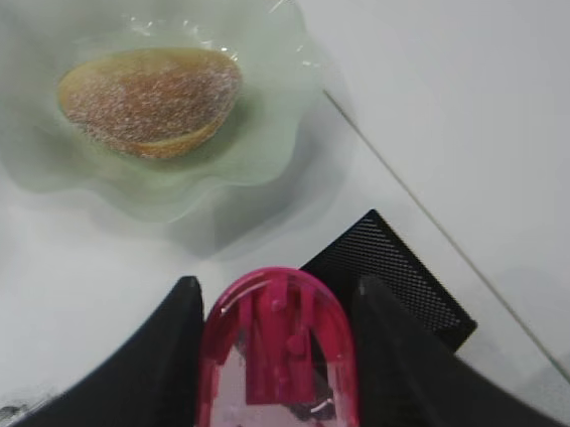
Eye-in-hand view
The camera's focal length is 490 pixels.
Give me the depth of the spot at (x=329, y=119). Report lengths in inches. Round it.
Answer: 15 inches.
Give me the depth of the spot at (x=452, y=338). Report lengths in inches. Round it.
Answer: 9 inches.
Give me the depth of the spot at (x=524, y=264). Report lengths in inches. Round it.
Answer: 15 inches.
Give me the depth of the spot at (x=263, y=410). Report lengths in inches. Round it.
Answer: 4 inches.
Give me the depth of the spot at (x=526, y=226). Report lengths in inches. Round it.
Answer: 15 inches.
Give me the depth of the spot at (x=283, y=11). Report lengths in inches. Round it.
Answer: 14 inches.
